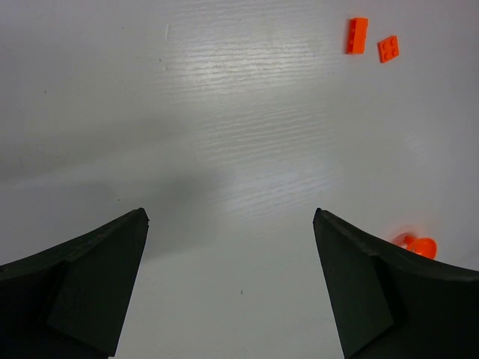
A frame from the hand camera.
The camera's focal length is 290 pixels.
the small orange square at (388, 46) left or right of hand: Right
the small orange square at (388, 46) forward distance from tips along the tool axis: 14.3 cm
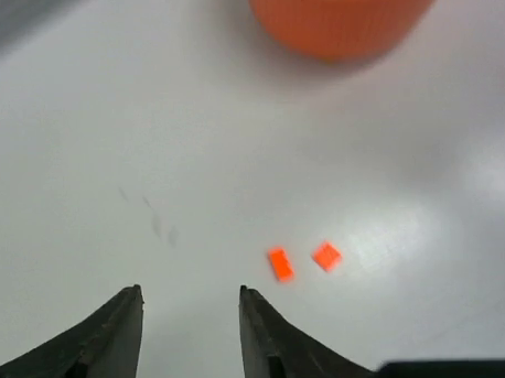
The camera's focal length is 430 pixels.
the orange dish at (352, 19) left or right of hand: Right
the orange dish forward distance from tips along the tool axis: 19.4 cm
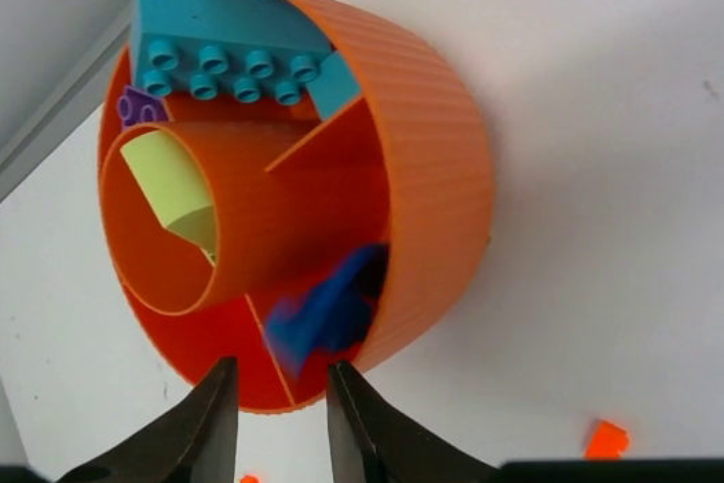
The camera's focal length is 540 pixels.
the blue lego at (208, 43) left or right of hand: Left
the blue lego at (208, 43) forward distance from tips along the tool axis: 8.9 cm
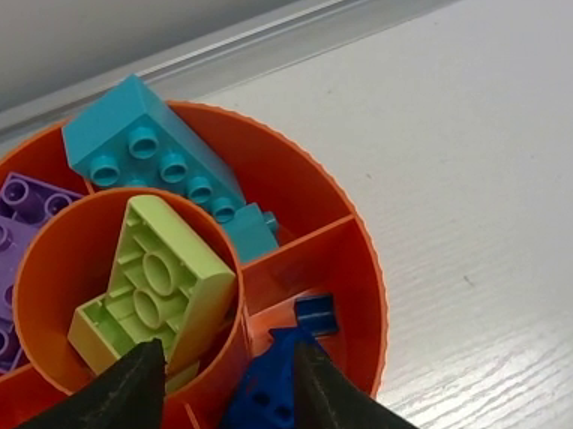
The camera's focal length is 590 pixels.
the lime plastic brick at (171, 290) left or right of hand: Left
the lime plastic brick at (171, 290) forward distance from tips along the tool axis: 2.0 cm
